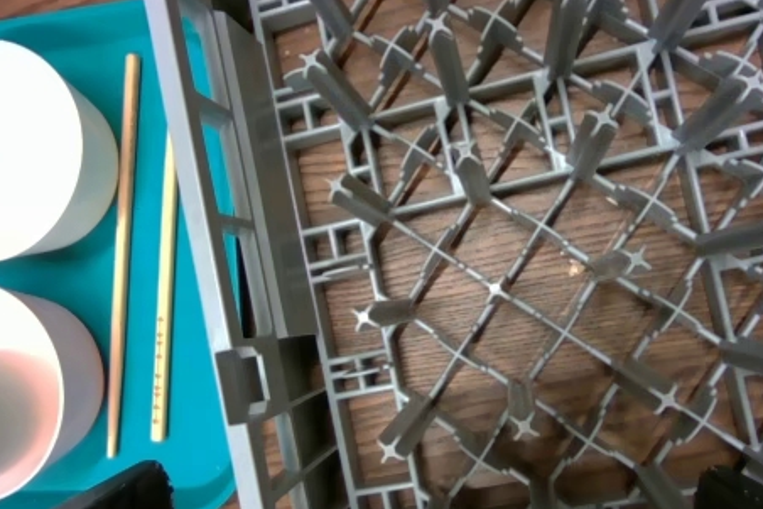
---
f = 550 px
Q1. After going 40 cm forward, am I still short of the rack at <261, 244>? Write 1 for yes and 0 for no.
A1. 0

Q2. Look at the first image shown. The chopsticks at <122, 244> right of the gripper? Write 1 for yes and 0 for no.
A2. 0

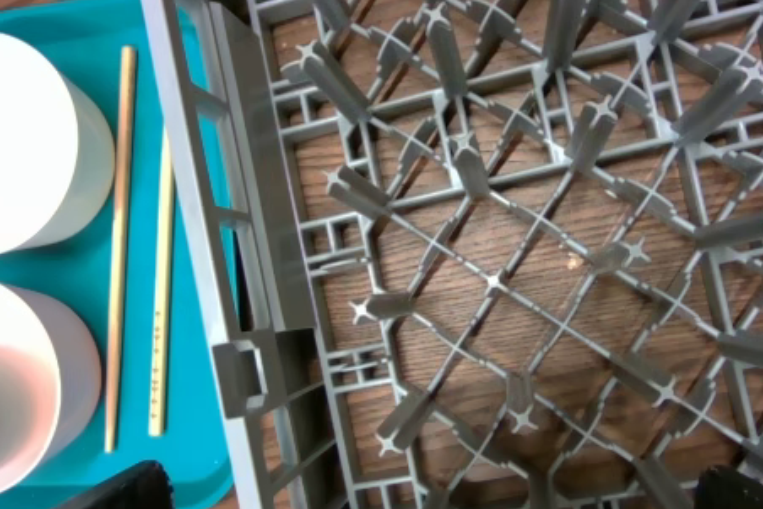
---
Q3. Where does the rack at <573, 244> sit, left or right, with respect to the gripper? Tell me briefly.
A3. It's right for the rack at <573, 244>.

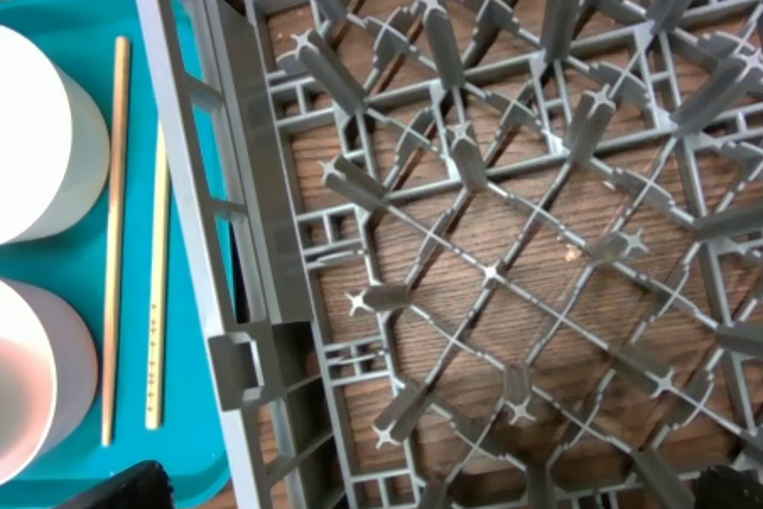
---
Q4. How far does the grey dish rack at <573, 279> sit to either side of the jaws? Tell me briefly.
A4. About 7.3 cm right, I think.

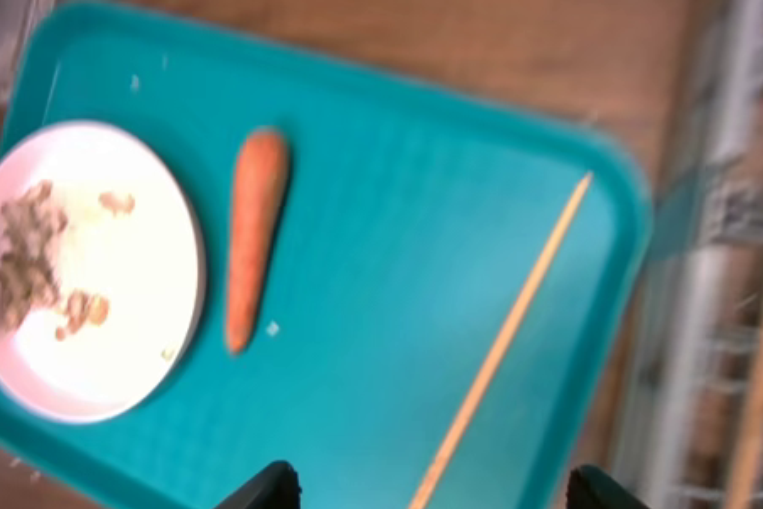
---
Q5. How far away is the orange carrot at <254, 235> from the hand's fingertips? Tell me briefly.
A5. roughly 24.5 cm

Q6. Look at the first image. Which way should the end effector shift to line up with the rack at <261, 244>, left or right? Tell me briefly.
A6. It's left for the rack at <261, 244>.

